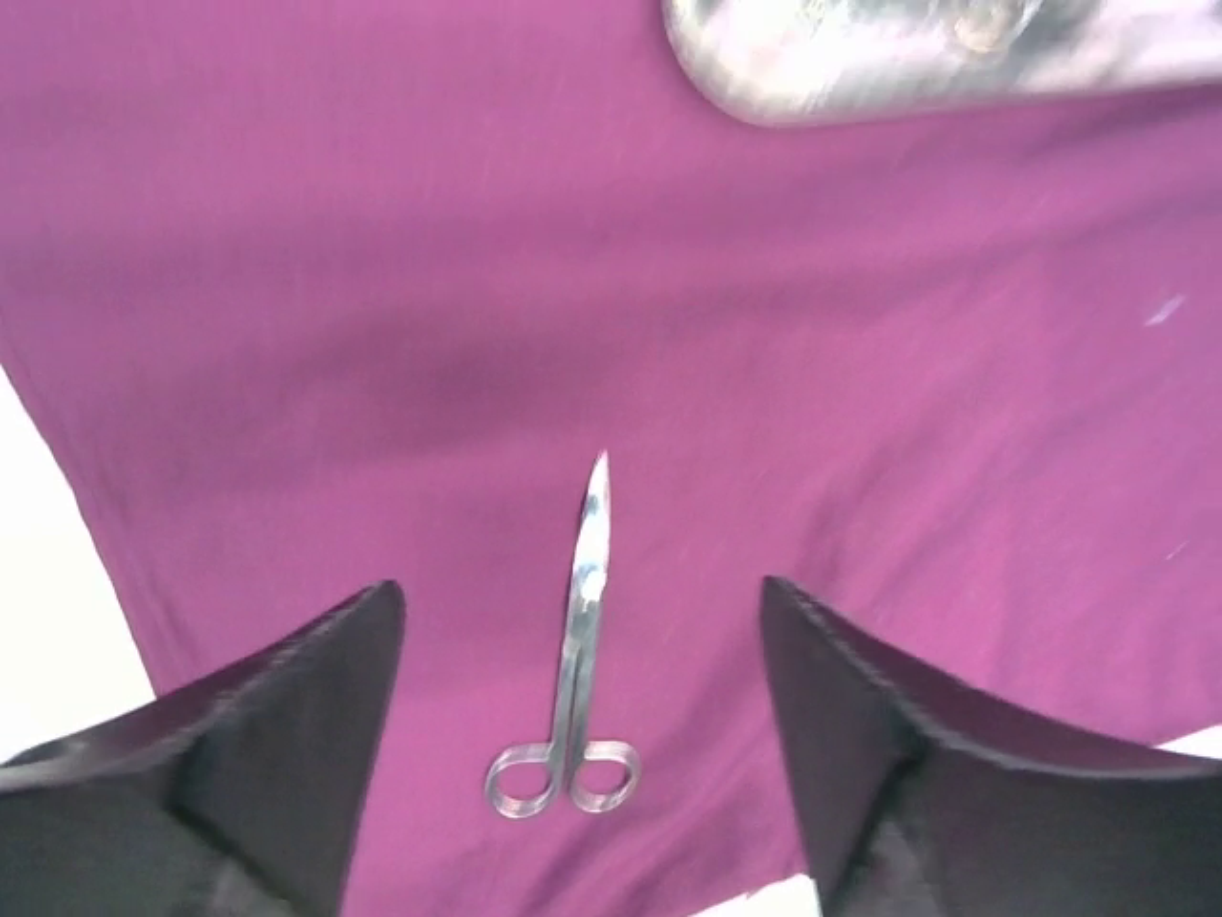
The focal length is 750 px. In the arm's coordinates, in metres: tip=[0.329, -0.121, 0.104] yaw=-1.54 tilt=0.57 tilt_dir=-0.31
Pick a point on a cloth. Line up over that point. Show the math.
Cloth: at (354, 266)
Spot straight below the gripper: (533, 457)
Gap right in the picture ≈ -0.048 m
Gap up in the picture ≈ 0.058 m
Picture right, in the arm's axes = (cos(yaw), sin(yaw)) = (cos(-1.54), sin(-1.54)) = (0.031, -1.000)
Picture up, in the arm's axes = (-sin(yaw), cos(yaw)) = (1.000, 0.031)
Move = gap right × picture right + gap up × picture up = -0.048 × (0.031, -1.000) + 0.058 × (1.000, 0.031) = (0.057, 0.050) m
Goal = tip + move = (0.329, -0.121) + (0.057, 0.050) = (0.386, -0.071) m
Length of the move = √(0.057² + 0.050²) = 0.076 m
Lined up before the move (within 0.02 m)? 0.076 ≥ 0.02, so no
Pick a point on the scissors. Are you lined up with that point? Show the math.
Scissors: at (566, 753)
Spot straight below the gripper: (533, 457)
Gap right in the picture ≈ 0.009 m
Gap up in the picture ≈ -0.112 m
Picture right, in the arm's axes = (cos(yaw), sin(yaw)) = (cos(-1.54), sin(-1.54)) = (0.031, -1.000)
Picture up, in the arm's axes = (-sin(yaw), cos(yaw)) = (1.000, 0.031)
Move = gap right × picture right + gap up × picture up = 0.009 × (0.031, -1.000) + (-0.112) × (1.000, 0.031) = (-0.112, -0.012) m
Goal = tip + move = (0.329, -0.121) + (-0.112, -0.012) = (0.217, -0.133) m
Length of the move = √((-0.112)² + (-0.012)²) = 0.113 m
Lined up (within 0.02 m)? 0.113 ≥ 0.02, so no
